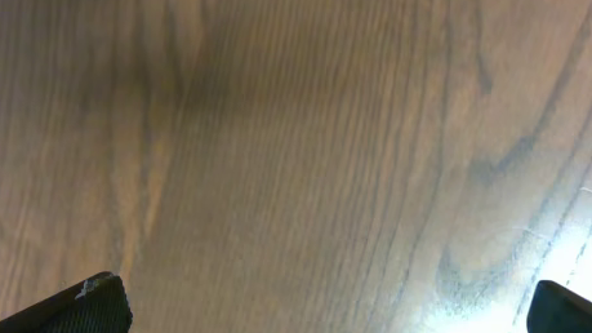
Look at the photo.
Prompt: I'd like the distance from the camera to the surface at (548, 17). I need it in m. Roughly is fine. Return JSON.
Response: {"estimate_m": 0.24}

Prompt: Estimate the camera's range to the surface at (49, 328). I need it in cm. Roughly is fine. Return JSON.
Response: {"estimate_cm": 7}

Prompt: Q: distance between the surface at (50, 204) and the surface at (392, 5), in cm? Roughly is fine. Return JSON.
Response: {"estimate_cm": 26}

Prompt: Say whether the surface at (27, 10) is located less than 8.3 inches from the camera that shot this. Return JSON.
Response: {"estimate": false}

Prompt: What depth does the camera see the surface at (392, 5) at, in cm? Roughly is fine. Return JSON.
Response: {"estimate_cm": 25}

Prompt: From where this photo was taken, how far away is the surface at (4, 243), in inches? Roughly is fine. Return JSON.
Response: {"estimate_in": 12}

